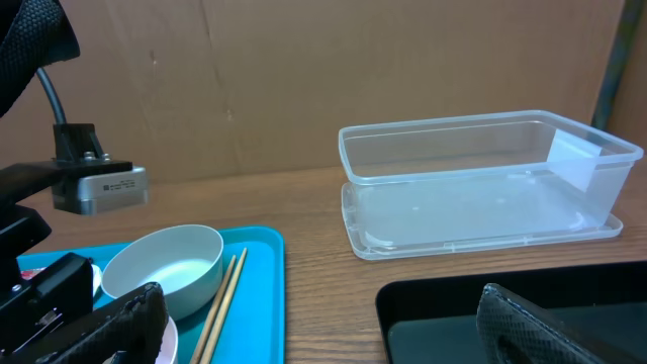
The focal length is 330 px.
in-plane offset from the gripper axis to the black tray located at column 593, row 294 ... Right 24.7 centimeters, down 14.5 centimeters.
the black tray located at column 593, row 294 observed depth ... 29.5 centimeters.
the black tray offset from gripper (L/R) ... Right 24.7 centimeters.
